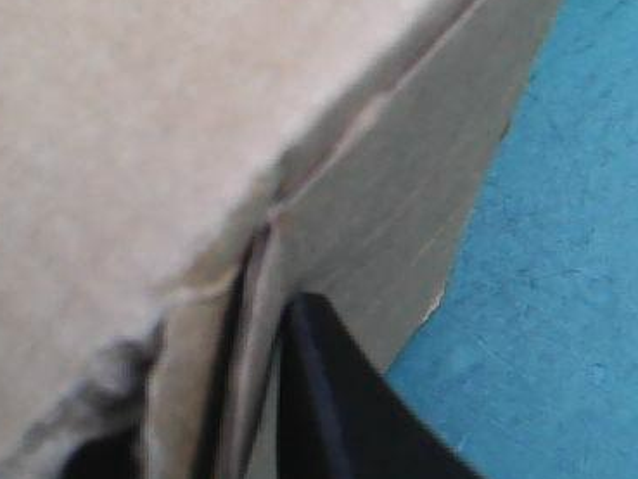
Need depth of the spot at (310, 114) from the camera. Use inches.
3.4
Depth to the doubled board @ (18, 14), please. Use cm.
8.8
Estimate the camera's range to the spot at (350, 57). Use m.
0.089
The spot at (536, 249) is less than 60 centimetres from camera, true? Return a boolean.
true
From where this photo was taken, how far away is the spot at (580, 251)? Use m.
0.267
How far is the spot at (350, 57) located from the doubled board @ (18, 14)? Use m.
0.036
